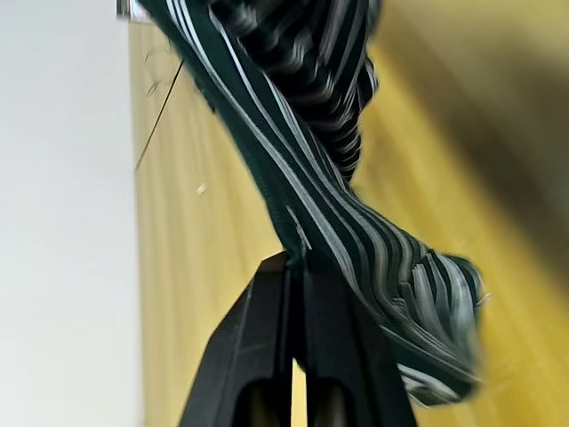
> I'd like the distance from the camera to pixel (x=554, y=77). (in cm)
23.6
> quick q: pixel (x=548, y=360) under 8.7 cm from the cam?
No
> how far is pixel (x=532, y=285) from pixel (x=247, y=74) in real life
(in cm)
27.9
